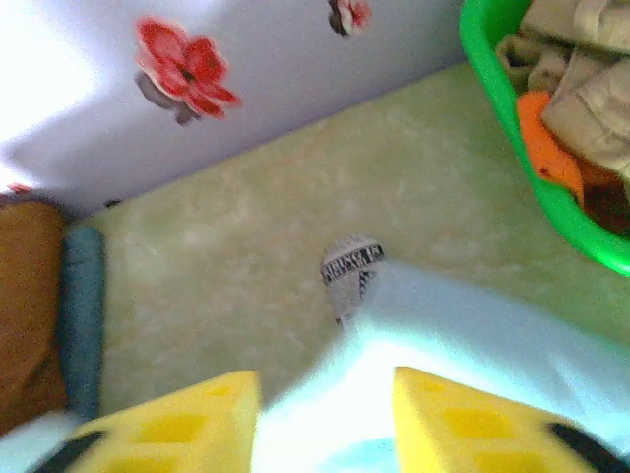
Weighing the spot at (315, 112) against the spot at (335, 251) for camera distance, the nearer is the spot at (335, 251).
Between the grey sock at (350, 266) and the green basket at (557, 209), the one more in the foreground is the green basket.
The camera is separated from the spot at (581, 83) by 232mm.
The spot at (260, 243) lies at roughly 396mm from the camera.
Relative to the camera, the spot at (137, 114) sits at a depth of 380mm.
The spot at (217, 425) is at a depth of 65mm.
